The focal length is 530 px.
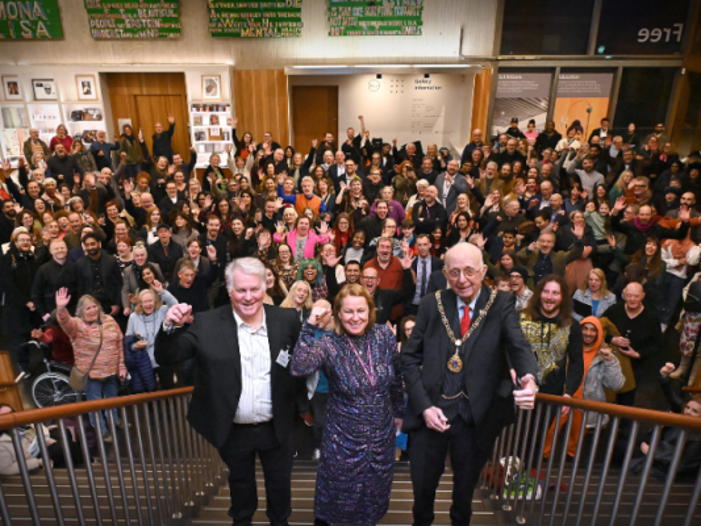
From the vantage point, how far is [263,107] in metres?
12.2

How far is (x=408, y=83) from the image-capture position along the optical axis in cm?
1237

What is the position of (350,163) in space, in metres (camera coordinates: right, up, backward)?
(0.00, 1.56, -8.31)

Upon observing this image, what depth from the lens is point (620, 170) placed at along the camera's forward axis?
28.5 feet

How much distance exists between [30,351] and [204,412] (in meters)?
5.04

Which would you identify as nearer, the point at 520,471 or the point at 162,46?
the point at 520,471

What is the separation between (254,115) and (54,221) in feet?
22.8

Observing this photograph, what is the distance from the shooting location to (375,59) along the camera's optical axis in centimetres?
1198

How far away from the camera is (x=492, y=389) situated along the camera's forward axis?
98.9 inches

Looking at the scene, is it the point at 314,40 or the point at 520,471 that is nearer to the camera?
the point at 520,471

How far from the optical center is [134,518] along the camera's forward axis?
2.89m

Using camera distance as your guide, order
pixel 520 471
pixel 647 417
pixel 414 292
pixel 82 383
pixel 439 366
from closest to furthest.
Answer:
1. pixel 647 417
2. pixel 439 366
3. pixel 520 471
4. pixel 82 383
5. pixel 414 292

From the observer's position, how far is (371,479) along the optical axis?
8.46 feet

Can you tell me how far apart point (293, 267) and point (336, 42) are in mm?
7956

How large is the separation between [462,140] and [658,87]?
4352 mm

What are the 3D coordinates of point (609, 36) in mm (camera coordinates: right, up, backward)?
(5586, 4897, -11513)

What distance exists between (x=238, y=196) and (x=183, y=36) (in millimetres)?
6116

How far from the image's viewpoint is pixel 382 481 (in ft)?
8.58

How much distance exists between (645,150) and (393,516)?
354 inches

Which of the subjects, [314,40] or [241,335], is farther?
[314,40]

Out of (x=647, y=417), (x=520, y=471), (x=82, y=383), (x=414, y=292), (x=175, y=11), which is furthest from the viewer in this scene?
(x=175, y=11)

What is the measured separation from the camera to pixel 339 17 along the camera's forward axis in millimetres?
11615

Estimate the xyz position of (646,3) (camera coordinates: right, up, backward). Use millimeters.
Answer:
(6271, 5510, -11334)
